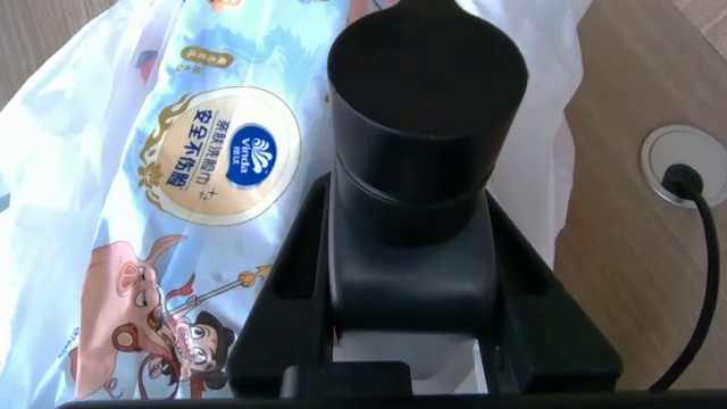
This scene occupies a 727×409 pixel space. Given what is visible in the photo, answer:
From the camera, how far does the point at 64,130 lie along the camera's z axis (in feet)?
0.488

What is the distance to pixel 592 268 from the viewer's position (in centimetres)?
23.0

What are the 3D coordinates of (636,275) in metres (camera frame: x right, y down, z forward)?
(0.174, 0.046, 0.231)

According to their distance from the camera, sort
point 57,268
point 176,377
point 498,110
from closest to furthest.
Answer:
1. point 498,110
2. point 176,377
3. point 57,268

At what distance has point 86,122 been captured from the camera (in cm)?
15.3

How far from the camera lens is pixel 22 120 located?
0.483ft

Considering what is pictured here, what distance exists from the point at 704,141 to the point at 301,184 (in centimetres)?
29.8

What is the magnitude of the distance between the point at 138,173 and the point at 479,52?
4.97 inches

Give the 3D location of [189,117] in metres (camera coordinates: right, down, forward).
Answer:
(-0.067, -0.033, 0.143)

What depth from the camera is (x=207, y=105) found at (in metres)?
0.145

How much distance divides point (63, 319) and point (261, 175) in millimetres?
93

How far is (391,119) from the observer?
5.7 cm

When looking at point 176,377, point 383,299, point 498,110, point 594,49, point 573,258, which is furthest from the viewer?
point 594,49

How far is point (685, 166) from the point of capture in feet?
0.816

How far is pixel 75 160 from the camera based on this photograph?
15.2cm

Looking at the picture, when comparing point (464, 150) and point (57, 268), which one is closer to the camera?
point (464, 150)

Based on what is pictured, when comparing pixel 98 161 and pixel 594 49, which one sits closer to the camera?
pixel 98 161

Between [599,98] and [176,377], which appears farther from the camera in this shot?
[599,98]

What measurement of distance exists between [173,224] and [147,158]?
0.106ft

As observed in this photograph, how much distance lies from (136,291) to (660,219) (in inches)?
11.78

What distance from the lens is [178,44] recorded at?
153 millimetres

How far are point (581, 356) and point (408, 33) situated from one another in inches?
2.68

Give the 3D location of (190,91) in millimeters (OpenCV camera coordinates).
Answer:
(-68, -44, 146)
